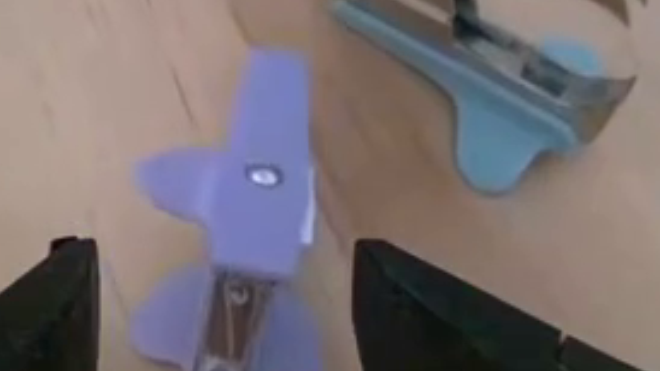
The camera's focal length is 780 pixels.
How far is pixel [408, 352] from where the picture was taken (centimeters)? about 9.0 centimeters
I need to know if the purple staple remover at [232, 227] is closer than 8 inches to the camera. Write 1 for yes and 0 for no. 1
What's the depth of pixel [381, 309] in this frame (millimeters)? about 96 millimeters
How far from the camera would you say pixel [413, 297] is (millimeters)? about 88 millimeters
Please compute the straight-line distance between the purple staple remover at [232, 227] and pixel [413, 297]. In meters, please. about 0.022 meters
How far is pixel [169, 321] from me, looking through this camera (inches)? about 5.0 inches
